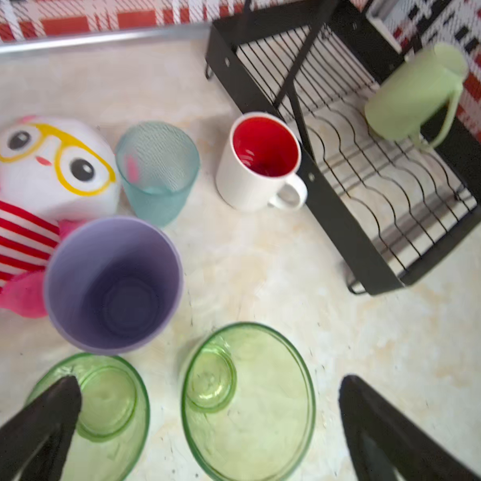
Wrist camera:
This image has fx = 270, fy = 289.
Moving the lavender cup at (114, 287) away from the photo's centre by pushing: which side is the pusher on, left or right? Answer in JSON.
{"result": "right"}
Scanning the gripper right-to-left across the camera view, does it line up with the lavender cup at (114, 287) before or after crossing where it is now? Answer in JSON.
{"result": "after"}
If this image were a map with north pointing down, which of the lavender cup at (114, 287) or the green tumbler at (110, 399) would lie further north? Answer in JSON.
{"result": "the green tumbler"}
